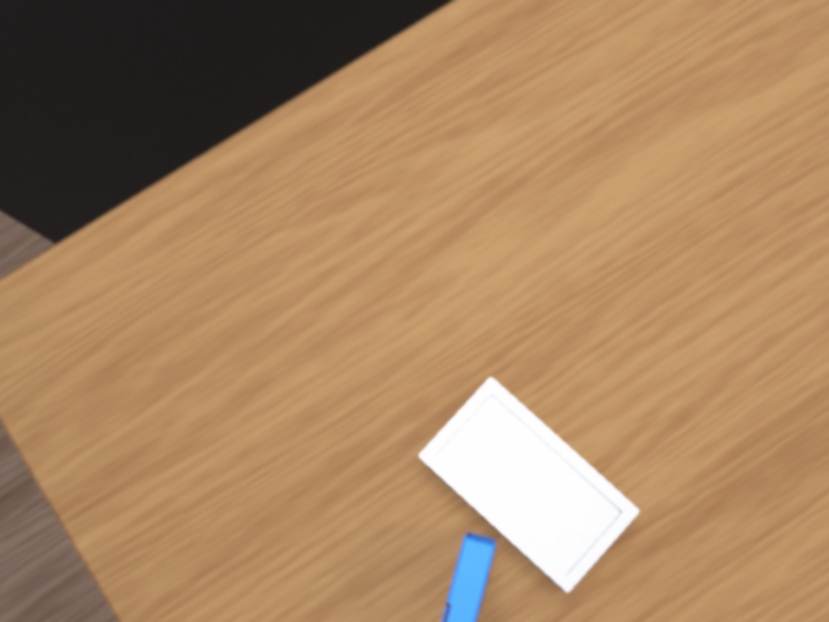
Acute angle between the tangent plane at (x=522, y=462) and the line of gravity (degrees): 90°
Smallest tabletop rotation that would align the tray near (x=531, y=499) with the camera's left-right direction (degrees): 43°
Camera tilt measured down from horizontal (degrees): 78°
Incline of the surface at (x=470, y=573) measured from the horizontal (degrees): 0°
